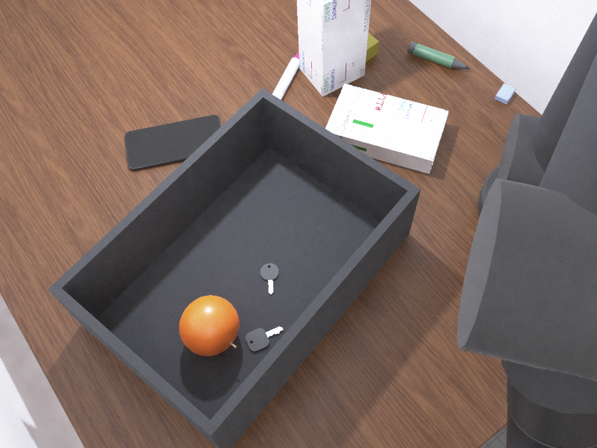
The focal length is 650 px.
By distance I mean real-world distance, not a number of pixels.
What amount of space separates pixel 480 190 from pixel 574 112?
1.786 feet

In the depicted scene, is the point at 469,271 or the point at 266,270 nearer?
the point at 469,271

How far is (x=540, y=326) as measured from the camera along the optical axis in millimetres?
351

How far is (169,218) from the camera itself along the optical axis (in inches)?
34.09

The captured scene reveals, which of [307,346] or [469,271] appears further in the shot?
[307,346]

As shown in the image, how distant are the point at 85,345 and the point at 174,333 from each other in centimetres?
11.6

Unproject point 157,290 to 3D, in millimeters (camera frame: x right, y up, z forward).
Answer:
(-191, -89, 879)

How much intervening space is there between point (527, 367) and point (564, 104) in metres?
0.367

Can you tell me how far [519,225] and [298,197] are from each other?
601mm

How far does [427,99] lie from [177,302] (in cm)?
49.5

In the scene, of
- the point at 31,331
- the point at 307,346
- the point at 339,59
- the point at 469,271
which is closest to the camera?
the point at 469,271

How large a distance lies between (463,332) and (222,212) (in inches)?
22.88

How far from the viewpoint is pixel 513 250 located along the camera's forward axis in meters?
0.348

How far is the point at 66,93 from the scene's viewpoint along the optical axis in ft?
3.443

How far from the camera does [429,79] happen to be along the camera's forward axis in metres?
1.041

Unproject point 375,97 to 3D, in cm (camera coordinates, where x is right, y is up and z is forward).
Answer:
(11.6, 19.1, 98.3)

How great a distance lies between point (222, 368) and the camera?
825 millimetres

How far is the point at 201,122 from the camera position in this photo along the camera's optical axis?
1.004m

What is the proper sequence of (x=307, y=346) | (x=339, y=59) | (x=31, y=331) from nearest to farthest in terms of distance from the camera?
1. (x=307, y=346)
2. (x=31, y=331)
3. (x=339, y=59)

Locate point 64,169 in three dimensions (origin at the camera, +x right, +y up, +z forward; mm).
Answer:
(-352, 82, 980)

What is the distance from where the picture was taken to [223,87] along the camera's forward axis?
1046 mm

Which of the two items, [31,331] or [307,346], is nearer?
[307,346]

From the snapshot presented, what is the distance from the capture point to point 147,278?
887 mm
